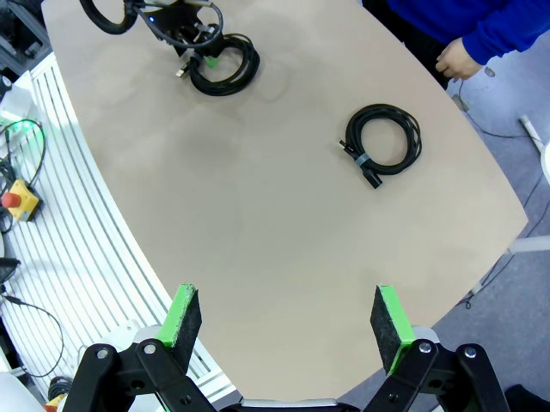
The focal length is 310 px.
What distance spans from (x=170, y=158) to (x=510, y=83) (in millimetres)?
2078

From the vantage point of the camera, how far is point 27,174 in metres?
0.635

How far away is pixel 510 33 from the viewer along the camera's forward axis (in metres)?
0.406

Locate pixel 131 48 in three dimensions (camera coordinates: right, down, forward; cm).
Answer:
(-29.1, -33.0, 51.4)

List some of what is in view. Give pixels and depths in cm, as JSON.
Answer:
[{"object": "red button", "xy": [18, 200], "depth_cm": 55.2}]

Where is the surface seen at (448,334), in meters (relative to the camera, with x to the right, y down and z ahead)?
(0.828, 0.585, 1.264)

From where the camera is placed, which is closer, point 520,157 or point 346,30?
point 346,30

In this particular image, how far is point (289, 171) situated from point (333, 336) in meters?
0.262

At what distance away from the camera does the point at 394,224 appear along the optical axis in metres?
0.462

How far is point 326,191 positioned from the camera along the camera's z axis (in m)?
0.470

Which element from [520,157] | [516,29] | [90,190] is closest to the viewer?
[516,29]

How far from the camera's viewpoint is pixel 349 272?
0.452m

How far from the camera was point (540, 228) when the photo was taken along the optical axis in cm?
133.6

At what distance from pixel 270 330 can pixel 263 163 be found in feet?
0.836

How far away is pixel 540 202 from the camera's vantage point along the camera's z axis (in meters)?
1.356

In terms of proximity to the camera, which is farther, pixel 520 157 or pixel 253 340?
pixel 520 157

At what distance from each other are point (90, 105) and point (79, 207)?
249 mm

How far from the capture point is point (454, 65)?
22.13 inches
